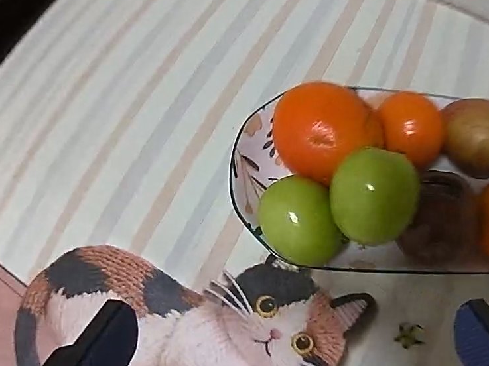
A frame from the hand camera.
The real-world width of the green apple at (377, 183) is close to 2 in.
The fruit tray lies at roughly 13 in from the camera.
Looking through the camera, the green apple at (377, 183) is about 9 in away.
